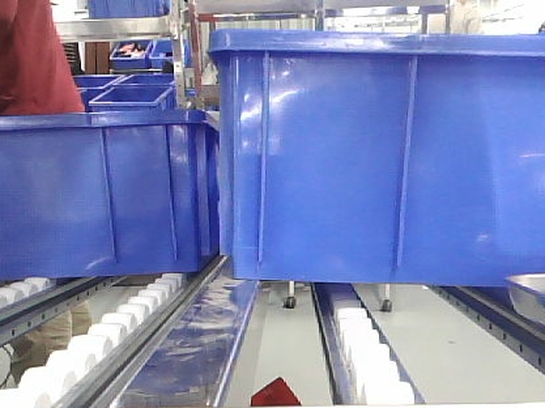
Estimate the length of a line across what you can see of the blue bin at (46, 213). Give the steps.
Physical size ≈ 17.5 cm
Edge pixels: (42, 116), (49, 276)
Size in pixels = √((49 − 42)² + (276 − 116)²) = 160 px
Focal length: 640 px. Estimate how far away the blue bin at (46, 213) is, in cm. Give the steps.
Distance = focal length × physical size / size in pixels = 640 × 17.5 / 160 = 70.0 cm
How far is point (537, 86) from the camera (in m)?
0.444
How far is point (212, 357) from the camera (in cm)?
34.4
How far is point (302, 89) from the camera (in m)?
0.446
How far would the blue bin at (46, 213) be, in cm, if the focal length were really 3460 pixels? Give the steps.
Distance = focal length × physical size / size in pixels = 3460 × 17.5 / 160 = 378.4 cm
